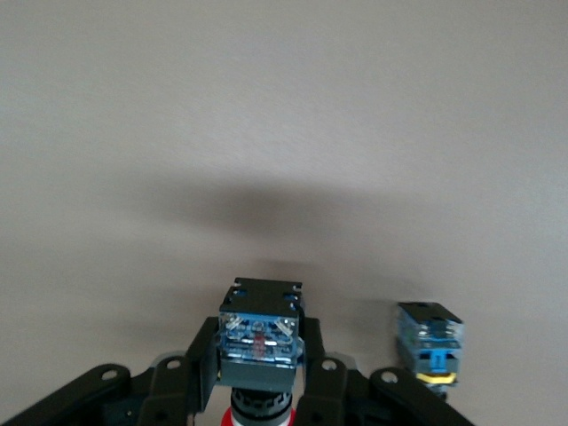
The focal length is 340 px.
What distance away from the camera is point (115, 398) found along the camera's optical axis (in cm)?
10.2

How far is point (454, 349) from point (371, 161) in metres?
0.131

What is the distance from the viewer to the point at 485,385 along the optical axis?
0.829 ft

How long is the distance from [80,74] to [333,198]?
0.601 ft

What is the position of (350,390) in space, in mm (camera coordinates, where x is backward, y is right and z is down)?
(-110, 21, 57)

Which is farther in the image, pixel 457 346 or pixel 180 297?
pixel 180 297

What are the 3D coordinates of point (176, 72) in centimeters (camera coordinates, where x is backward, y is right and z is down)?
(-22.1, -7.1, -9.2)

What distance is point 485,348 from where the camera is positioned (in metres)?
0.249

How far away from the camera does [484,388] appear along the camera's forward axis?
253 millimetres

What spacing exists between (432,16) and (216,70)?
0.145 metres

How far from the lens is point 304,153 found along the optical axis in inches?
9.01

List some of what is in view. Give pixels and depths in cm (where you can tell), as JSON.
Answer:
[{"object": "yellow band", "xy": [436, 379]}, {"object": "button", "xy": [259, 334], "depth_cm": 14.1}]

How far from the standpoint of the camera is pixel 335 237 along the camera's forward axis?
236 mm

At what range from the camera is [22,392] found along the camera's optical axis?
0.244 m

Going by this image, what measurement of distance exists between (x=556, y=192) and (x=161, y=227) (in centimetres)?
27.3

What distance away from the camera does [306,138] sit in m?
0.228
